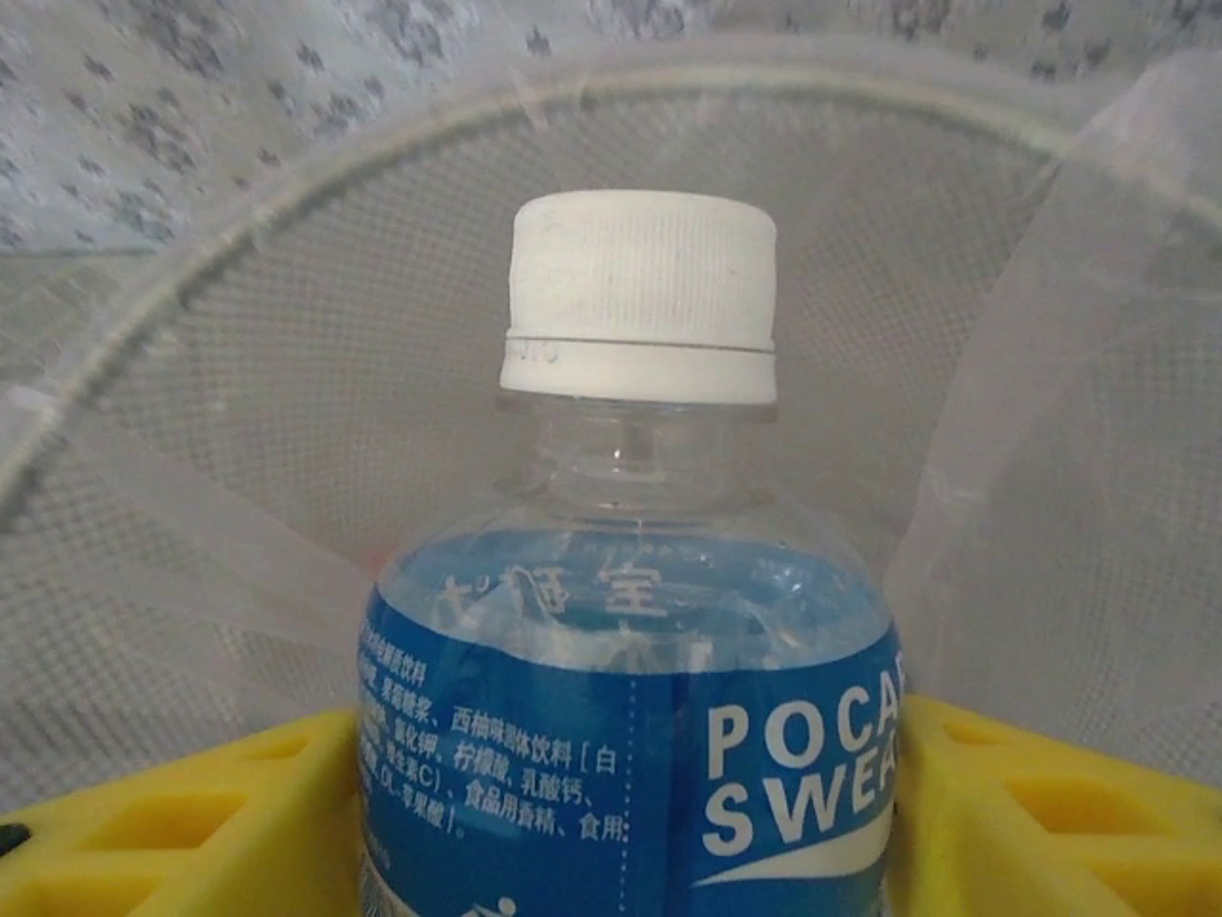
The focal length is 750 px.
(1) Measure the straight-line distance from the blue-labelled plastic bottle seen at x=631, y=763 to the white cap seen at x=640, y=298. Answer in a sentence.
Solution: In the real scene, the blue-labelled plastic bottle seen at x=631, y=763 and the white cap seen at x=640, y=298 are separated by 45 millimeters, point to point.
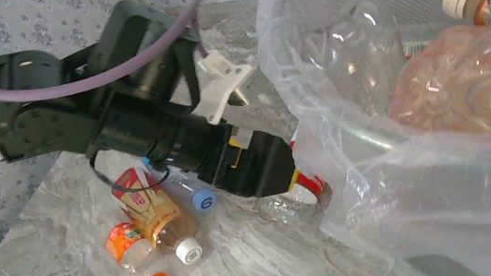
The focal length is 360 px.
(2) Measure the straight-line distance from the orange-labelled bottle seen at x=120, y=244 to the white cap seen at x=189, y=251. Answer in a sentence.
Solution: In the real scene, the orange-labelled bottle seen at x=120, y=244 and the white cap seen at x=189, y=251 are separated by 107 millimeters, point to point.
